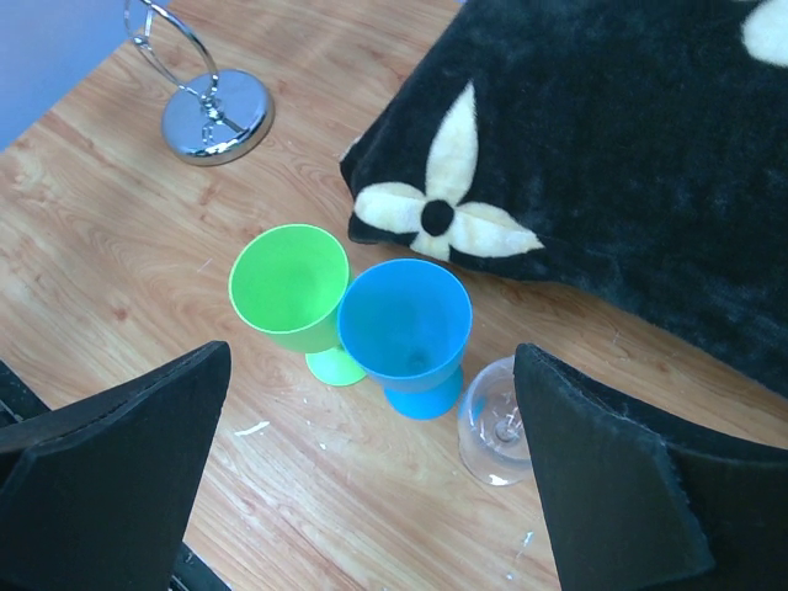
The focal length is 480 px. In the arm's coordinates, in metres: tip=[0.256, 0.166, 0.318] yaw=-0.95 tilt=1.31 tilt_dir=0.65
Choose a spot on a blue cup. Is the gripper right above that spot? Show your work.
Blue cup: at (406, 310)
Where the gripper would land: (424, 462)
Gap right in the image ~ -0.003 m
Gap up in the image ~ 0.093 m
Image right, in the arm's axes = (cos(yaw), sin(yaw)) = (cos(-0.95), sin(-0.95)) = (0.582, -0.813)
Image up, in the arm's axes = (-sin(yaw), cos(yaw)) = (0.813, 0.582)
Move = gap right * image right + gap up * image up = -0.003 * (0.582, -0.813) + 0.093 * (0.813, 0.582) = (0.074, 0.057) m
Target = tip + move = (0.256, 0.166) + (0.074, 0.057) = (0.330, 0.223) m
Distance to move = sqrt(0.074**2 + 0.057**2) = 0.093 m
Lined up (within 0.02 m)? 0.093 >= 0.02, so no
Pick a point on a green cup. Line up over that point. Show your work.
Green cup: at (291, 276)
Where the gripper would land: (424, 462)
Gap right in the image ~ -0.094 m
Gap up in the image ~ 0.128 m
Image right, in the arm's axes = (cos(yaw), sin(yaw)) = (cos(-0.95), sin(-0.95)) = (0.582, -0.813)
Image up, in the arm's axes = (-sin(yaw), cos(yaw)) = (0.813, 0.582)
Move = gap right * image right + gap up * image up = -0.094 * (0.582, -0.813) + 0.128 * (0.813, 0.582) = (0.049, 0.151) m
Target = tip + move = (0.256, 0.166) + (0.049, 0.151) = (0.305, 0.317) m
Distance to move = sqrt(0.049**2 + 0.151**2) = 0.159 m
Lined up already (within 0.02 m)? 0.159 >= 0.02, so no
